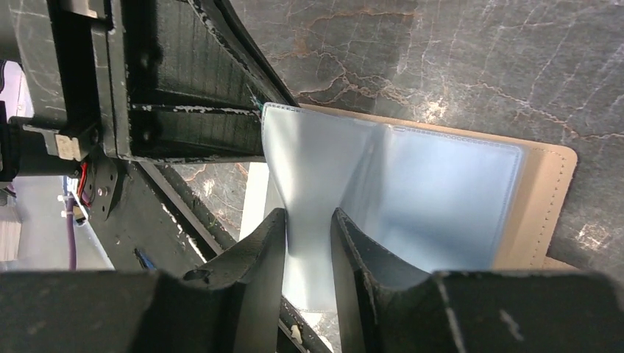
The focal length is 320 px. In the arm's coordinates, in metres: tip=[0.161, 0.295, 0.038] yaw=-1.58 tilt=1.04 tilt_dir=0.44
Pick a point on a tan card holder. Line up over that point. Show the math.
Tan card holder: at (551, 158)
Spot straight below the gripper: (307, 214)
Error right in the picture: about 0.093 m
Error up in the picture: about 0.024 m
Picture right, in the arm's axes = (cos(yaw), sin(yaw)) = (cos(-1.58), sin(-1.58)) = (-0.009, -1.000)
Picture up, in the arm's axes = (-sin(yaw), cos(yaw)) = (1.000, -0.009)
Move = error right * picture right + error up * picture up = 0.093 * (-0.009, -1.000) + 0.024 * (1.000, -0.009) = (0.023, -0.093) m
Target = tip + move = (0.161, 0.295) + (0.023, -0.093) = (0.184, 0.202) m
Length of the move = sqrt(0.023^2 + (-0.093)^2) = 0.096 m
Lined up already (within 0.02 m)? 0.096 >= 0.02, so no
